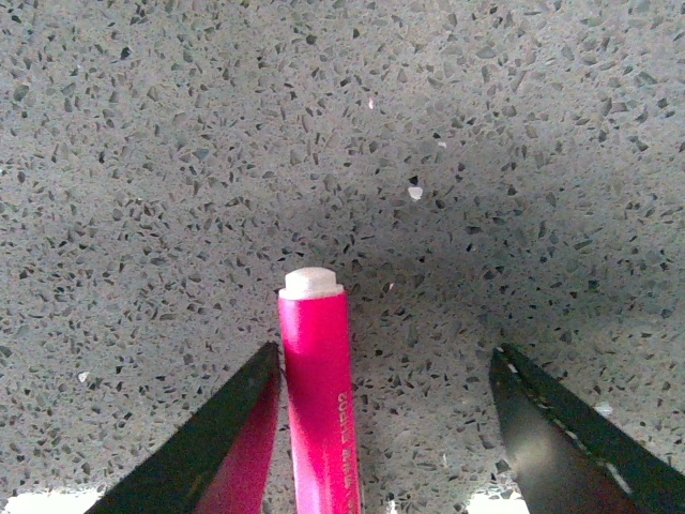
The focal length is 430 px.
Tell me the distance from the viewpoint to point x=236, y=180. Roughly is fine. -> 11 cm.
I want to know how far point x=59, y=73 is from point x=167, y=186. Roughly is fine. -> 4 cm.
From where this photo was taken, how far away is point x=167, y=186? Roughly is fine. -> 11 cm.
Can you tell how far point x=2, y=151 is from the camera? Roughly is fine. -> 11 cm.
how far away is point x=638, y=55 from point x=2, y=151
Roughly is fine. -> 16 cm.
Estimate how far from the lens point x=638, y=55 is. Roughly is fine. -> 9 cm.
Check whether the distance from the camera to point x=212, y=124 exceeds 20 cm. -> No.
